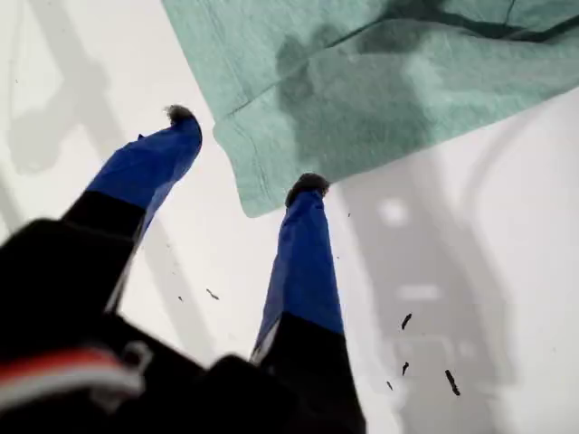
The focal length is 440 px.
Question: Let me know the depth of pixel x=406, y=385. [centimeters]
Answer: 26.0cm.

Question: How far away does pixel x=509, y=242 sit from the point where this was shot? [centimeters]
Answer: 20.3cm.

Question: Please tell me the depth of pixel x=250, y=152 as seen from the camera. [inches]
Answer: 10.0in.

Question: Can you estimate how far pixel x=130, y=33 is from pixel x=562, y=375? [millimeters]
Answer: 294mm.

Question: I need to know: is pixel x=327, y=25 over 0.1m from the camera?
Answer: Yes.

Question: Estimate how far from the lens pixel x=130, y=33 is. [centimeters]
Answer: 26.7cm.

